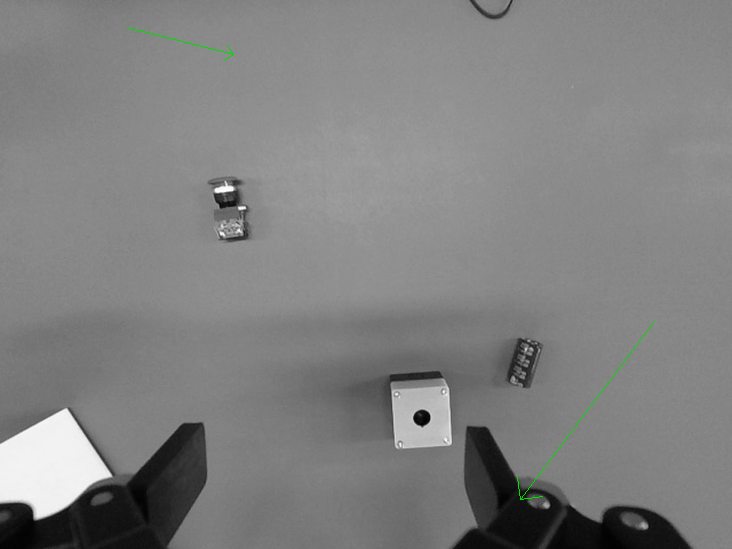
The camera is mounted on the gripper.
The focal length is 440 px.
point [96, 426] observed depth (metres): 0.622
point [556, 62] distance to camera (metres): 0.568
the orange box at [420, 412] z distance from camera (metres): 0.563
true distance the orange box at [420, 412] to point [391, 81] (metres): 0.427
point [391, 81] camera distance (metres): 0.571
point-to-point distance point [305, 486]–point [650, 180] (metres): 0.633
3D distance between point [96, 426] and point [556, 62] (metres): 0.799
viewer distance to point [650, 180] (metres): 0.583
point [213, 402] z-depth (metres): 0.617
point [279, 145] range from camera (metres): 0.581
